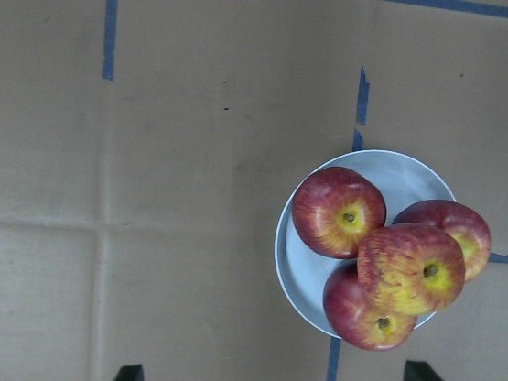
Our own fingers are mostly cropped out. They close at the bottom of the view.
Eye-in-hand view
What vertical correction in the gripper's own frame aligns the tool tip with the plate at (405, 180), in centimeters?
Shift 7.0 centimeters up.
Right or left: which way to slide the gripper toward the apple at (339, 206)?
My answer: right.
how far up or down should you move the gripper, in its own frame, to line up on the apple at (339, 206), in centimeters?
It's 5.1 centimeters up.
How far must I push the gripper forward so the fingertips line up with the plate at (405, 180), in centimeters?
25.6 centimeters in the pointing direction.
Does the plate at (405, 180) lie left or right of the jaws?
Right, that's it.
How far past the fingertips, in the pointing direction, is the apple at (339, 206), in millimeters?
Something like 185 millimeters.
